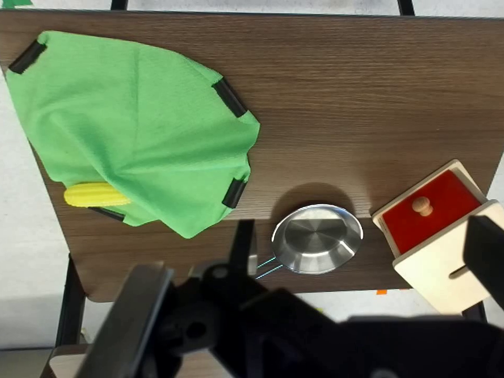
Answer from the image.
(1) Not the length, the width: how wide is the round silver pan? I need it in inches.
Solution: Maybe 5.4 inches.
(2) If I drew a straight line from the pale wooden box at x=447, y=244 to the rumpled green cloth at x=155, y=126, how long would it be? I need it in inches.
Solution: 14.8 inches
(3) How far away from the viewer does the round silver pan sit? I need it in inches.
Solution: About 23.5 inches from the camera.
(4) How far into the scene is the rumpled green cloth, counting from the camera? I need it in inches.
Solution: 18.2 inches.
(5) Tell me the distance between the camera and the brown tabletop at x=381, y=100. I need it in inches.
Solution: It's roughly 18.5 inches from the lens.
